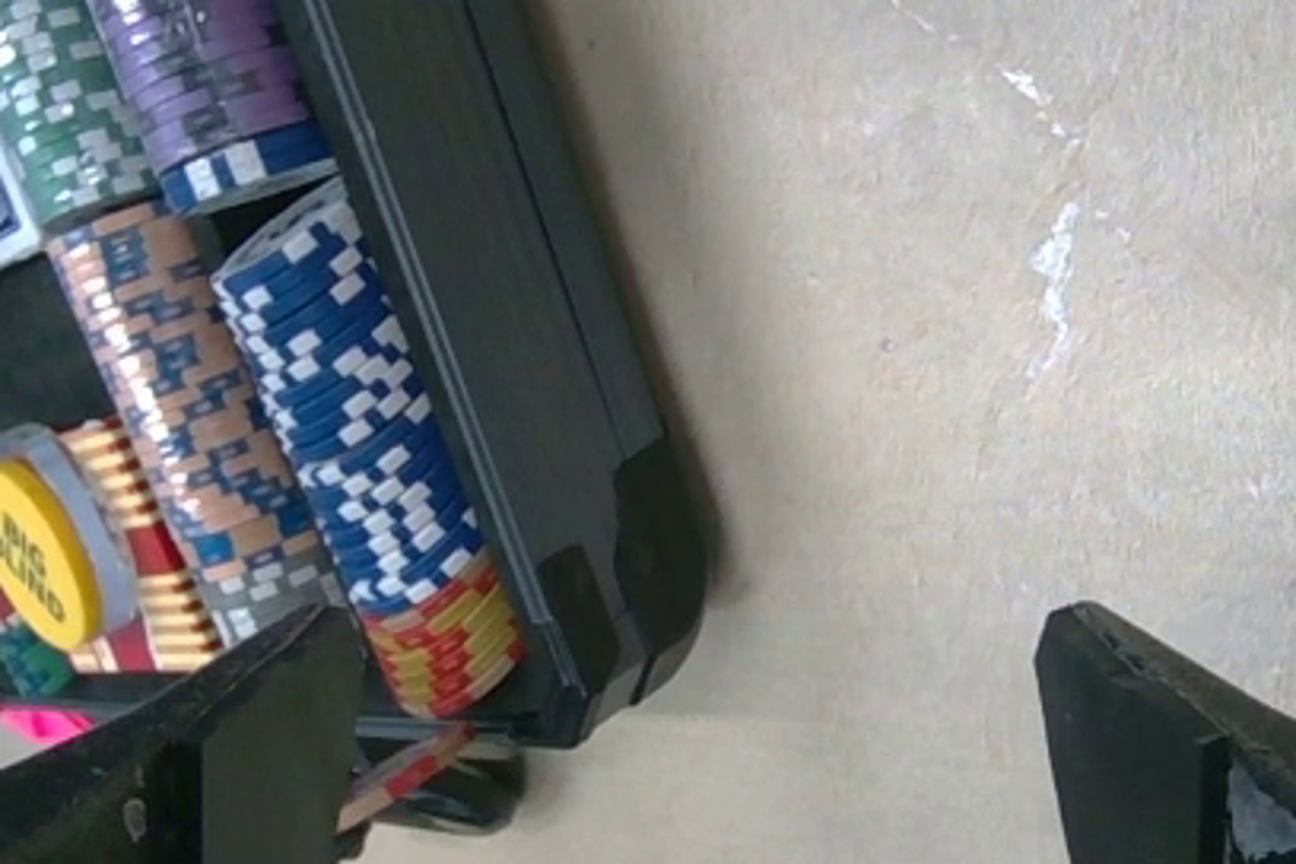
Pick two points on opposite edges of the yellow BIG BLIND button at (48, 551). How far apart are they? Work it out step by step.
Real size ≈ 4.7 cm
Opposite edges: (2, 458), (91, 637)
Size in the image = √((91 − 2)² + (637 − 458)²) = 200 px
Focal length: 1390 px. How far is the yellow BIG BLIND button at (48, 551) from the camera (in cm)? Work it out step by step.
Distance from the camera = focal length × real size / size in the image = 1390 × 4.7 / 200 = 32.7 cm
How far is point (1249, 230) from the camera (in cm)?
19.7
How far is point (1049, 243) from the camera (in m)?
0.217
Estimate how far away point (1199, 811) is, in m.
0.101
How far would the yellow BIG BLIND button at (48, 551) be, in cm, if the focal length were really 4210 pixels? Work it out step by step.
Distance from the camera = focal length × real size / size in the image = 4210 × 4.7 / 200 = 98.9 cm
